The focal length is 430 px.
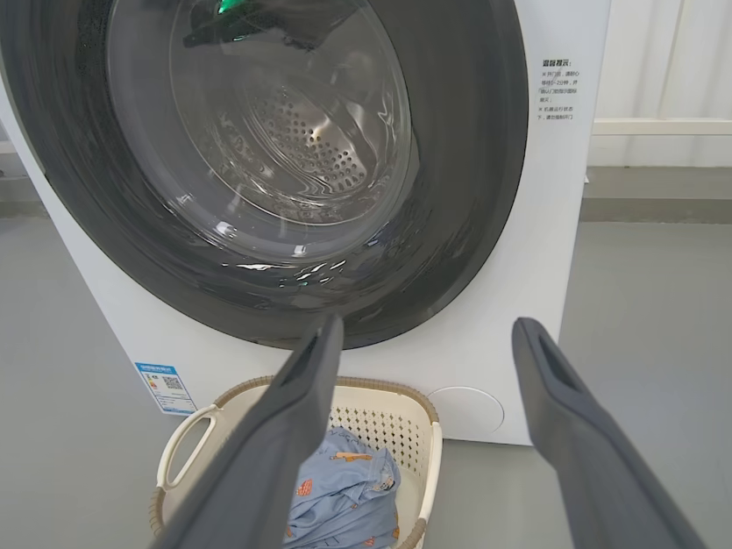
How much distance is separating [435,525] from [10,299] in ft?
3.51

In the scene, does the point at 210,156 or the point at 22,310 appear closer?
the point at 210,156

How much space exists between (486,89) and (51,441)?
774 millimetres

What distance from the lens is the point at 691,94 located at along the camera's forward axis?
38.38 inches

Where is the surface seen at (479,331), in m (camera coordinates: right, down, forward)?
(0.122, 0.062, 0.463)

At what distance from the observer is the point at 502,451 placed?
1.861 feet

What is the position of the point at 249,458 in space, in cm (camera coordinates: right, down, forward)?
(-1.7, 2.7, 6.8)

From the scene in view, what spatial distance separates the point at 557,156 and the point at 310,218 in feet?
0.85

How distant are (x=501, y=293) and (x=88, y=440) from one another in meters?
0.64

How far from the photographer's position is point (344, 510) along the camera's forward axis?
45.8cm

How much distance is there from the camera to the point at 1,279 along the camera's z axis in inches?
45.17

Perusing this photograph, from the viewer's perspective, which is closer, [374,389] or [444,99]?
[444,99]

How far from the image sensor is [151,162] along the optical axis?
45.3 centimetres

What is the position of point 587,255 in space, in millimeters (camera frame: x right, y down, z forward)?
(504, -42, 943)

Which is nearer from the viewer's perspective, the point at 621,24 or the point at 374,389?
the point at 374,389

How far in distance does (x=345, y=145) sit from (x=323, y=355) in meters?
0.37

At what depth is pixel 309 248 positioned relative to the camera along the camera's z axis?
0.48 meters

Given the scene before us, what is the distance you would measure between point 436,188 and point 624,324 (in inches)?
22.86

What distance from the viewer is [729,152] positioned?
109.0cm

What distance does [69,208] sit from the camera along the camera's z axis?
454 millimetres

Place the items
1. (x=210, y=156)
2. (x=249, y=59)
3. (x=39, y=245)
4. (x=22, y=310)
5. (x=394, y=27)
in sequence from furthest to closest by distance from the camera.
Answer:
(x=39, y=245) → (x=22, y=310) → (x=210, y=156) → (x=249, y=59) → (x=394, y=27)

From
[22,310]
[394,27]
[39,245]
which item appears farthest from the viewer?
[39,245]

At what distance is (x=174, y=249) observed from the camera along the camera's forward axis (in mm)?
465
